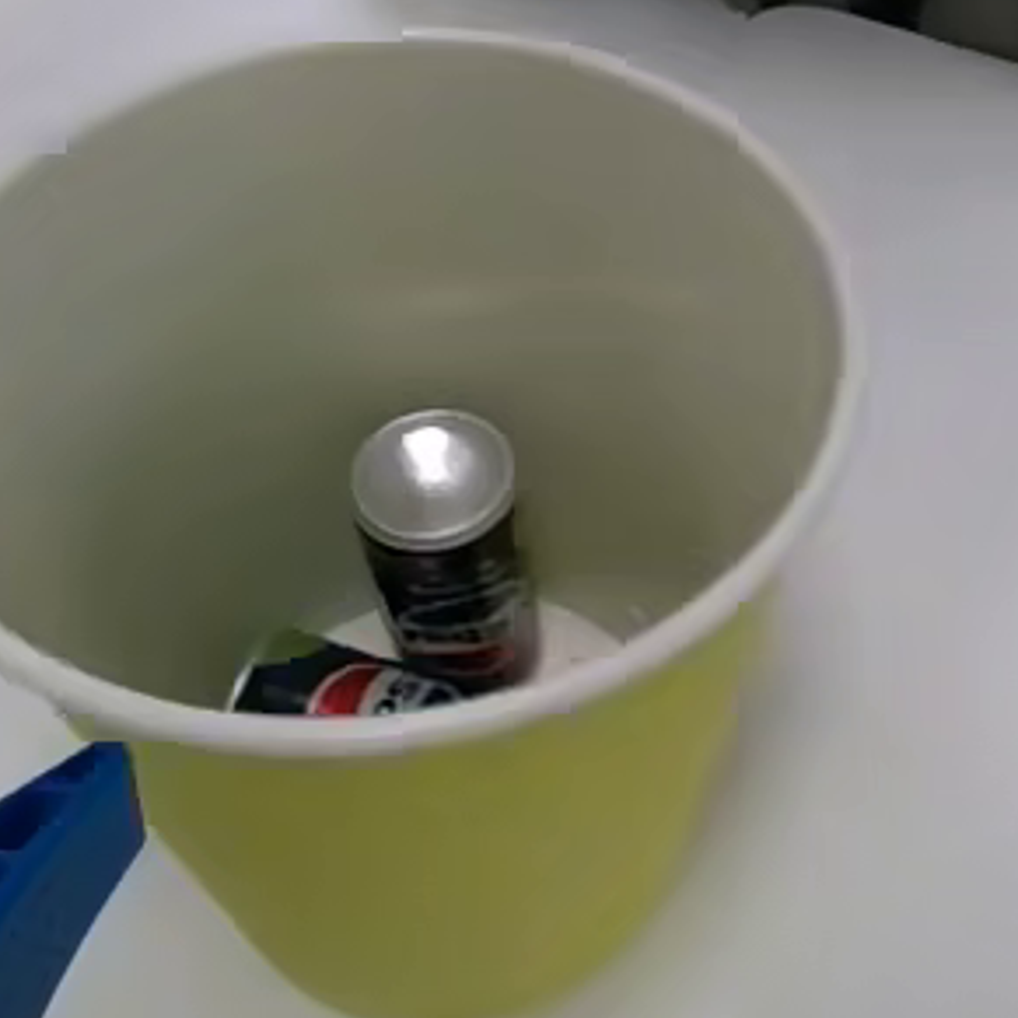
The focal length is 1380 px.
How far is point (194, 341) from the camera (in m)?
0.370
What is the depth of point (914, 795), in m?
0.466
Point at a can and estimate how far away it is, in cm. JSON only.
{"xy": [435, 512], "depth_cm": 38.3}
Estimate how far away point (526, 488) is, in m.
0.461
